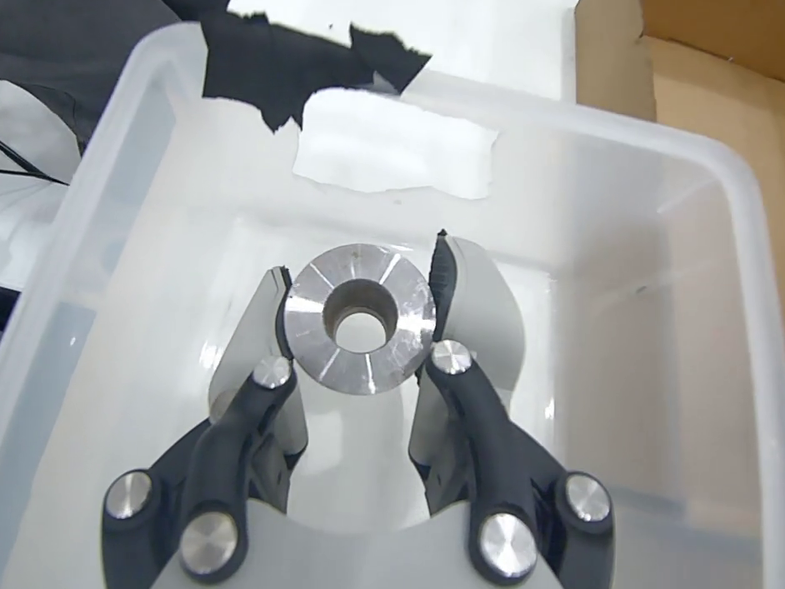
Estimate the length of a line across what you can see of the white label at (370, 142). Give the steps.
Real span ≈ 7.0 cm
Endpoints: (303, 129), (491, 168)
Apparent span = √((491 − 303)² + (168 − 129)²) = 192 px
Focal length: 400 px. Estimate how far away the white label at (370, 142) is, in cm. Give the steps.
Distance = focal length × real span / apparent span = 400 × 7.0 / 192 = 14.6 cm
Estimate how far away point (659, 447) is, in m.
0.130
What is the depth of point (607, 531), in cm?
6.4
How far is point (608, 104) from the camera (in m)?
0.211
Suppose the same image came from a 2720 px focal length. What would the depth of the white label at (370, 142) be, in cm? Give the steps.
Distance = focal length × real span / apparent span = 2720 × 7.0 / 192 = 99.2 cm
